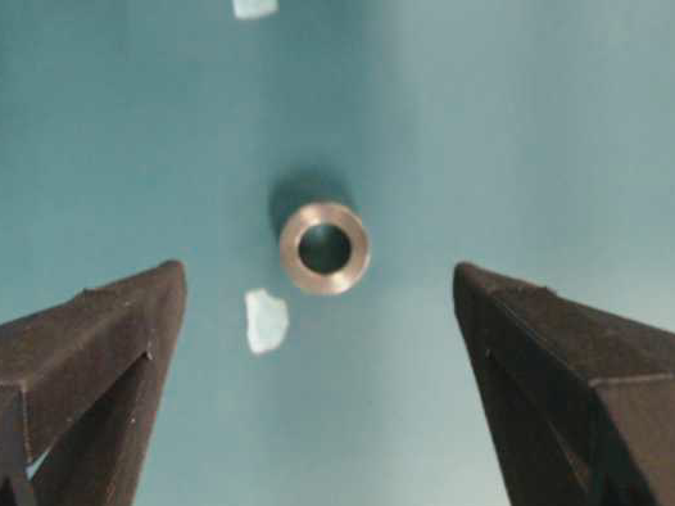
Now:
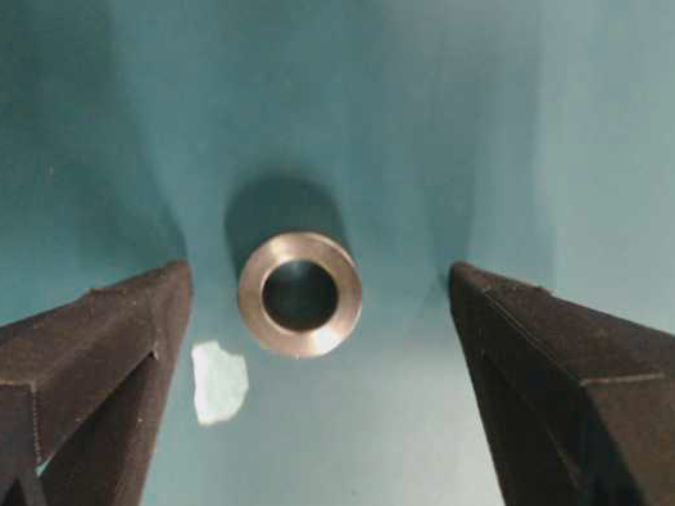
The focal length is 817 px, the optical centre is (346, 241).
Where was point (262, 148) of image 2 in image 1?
[293, 143]
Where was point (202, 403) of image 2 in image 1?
[253, 336]
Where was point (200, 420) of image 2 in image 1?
[253, 350]
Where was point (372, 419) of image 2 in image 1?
[382, 345]
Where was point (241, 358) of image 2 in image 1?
[282, 300]
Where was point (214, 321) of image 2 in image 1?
[260, 273]
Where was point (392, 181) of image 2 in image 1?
[389, 164]
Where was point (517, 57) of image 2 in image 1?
[476, 69]
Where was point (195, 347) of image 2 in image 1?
[248, 293]
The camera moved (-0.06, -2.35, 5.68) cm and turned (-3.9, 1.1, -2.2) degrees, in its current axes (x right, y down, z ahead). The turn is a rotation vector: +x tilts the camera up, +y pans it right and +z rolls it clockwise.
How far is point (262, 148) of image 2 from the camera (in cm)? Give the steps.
In image 1: (293, 143)
Lens distortion: small
Corrected for the turn = (293, 143) rotated by (3.9, -1.1, 2.2) degrees = (282, 84)
Disparity in y = 84 - 148 = -64 px
Pixels from centre = 84 - 241 = -157 px
Depth = (focal length × move down - pixels from centre × move ahead) / disparity = (817 × (-2.35) - (-157) × 5.68) / (-64) = (-1919.95 - (-891.76)) / (-64) = -1028.19 / (-64) = 16.1 cm
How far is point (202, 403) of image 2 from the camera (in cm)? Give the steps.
In image 1: (253, 336)
Lens distortion: small
Corrected for the turn = (253, 336) rotated by (3.9, -1.1, 2.2) degrees = (235, 276)
Disparity in y = 276 - 403 = -127 px
Pixels from centre = 276 - 241 = 35 px
Depth = (focal length × move down - pixels from centre × move ahead) / disparity = (817 × (-2.35) - 35 × 5.68) / (-127) = (-1919.95 - 198.8) / (-127) = -2118.75 / (-127) = 16.7 cm
